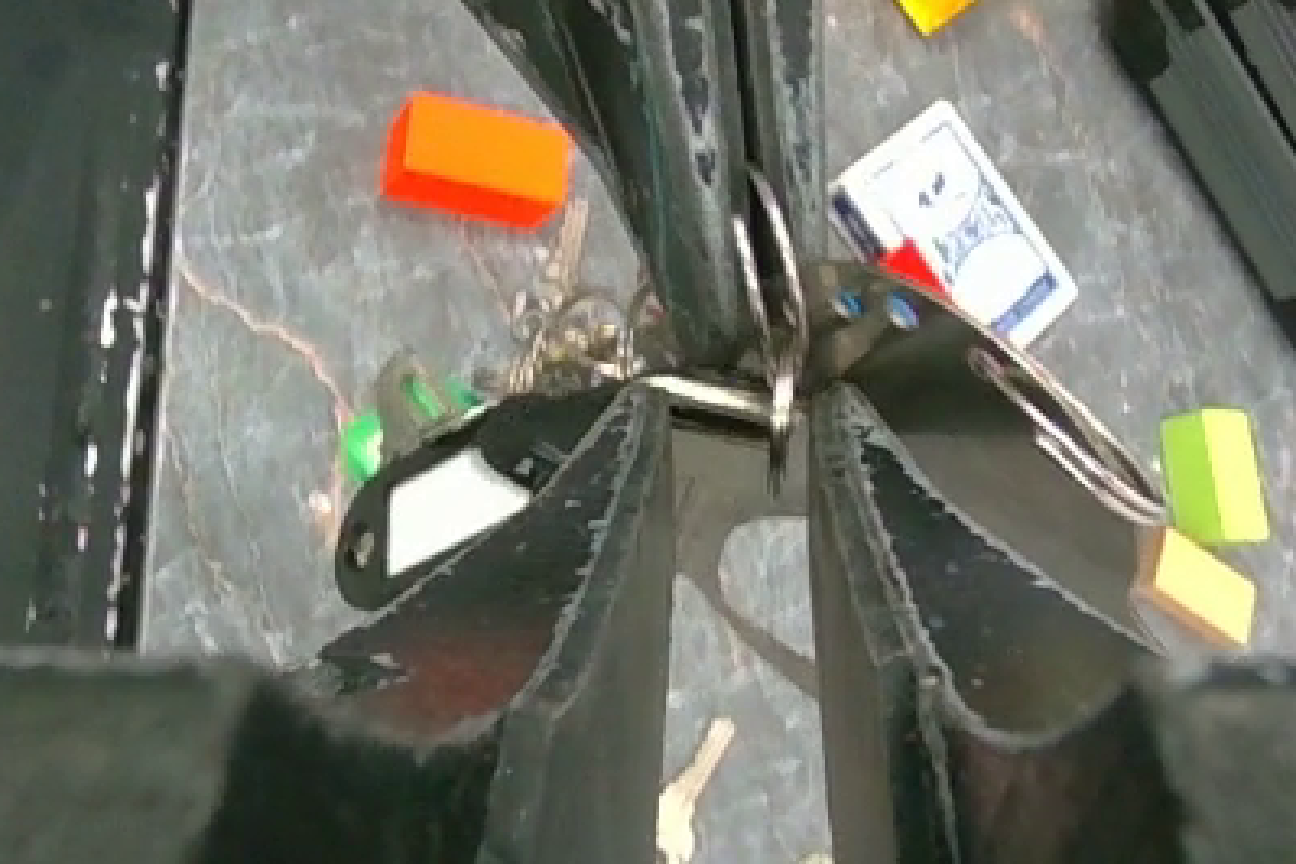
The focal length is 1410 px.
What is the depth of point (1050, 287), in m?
0.53
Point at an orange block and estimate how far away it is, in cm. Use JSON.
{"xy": [482, 164], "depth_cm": 41.8}
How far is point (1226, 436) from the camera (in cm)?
54.7
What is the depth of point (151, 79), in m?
0.40
